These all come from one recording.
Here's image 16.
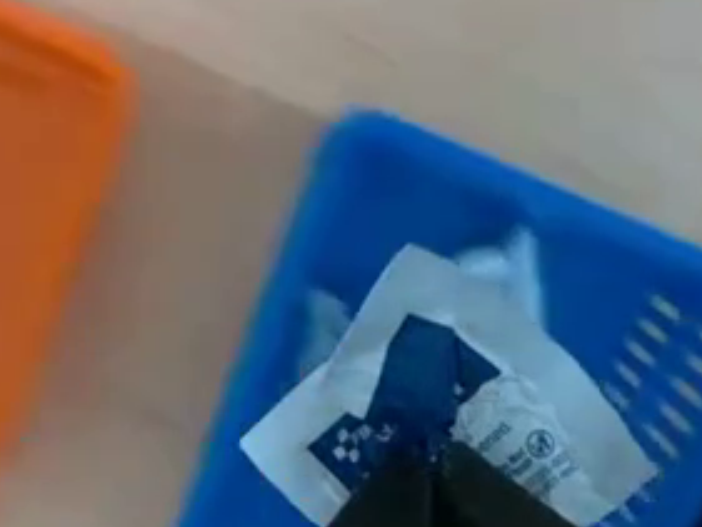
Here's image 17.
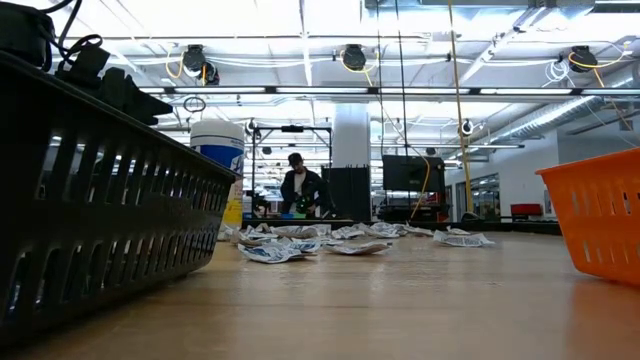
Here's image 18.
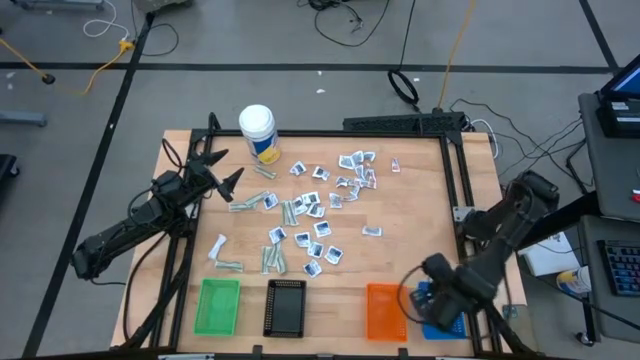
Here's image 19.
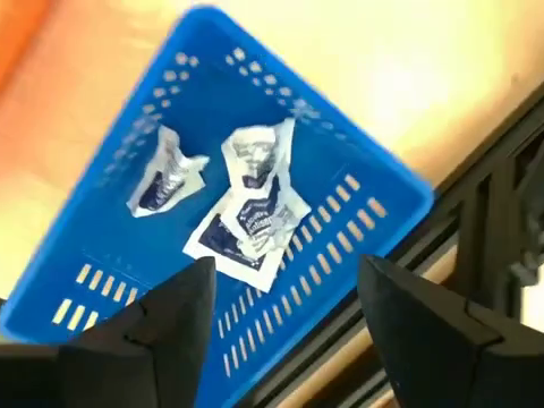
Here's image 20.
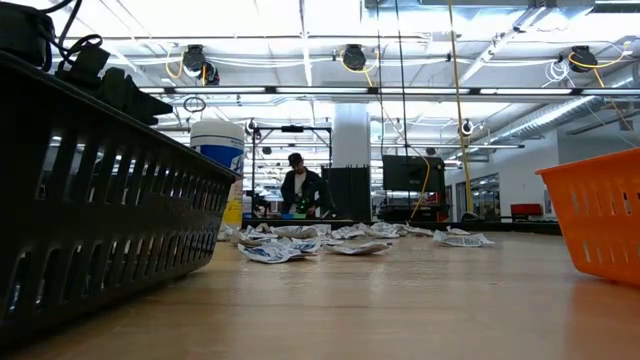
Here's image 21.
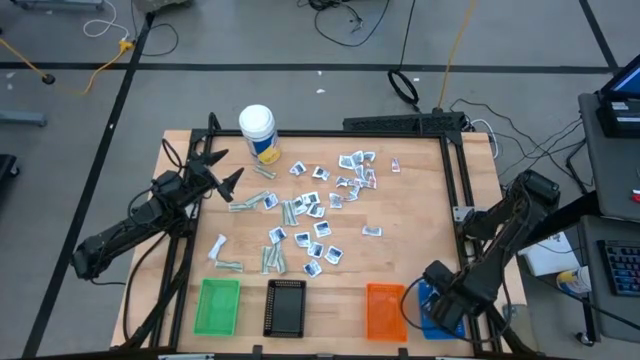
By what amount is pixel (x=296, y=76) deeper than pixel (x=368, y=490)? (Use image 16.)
13 cm
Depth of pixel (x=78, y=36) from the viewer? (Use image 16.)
21 cm
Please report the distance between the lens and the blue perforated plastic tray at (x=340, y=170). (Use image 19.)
19 cm
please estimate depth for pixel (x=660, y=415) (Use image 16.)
21 cm
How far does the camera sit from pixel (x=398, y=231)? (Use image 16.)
22 cm
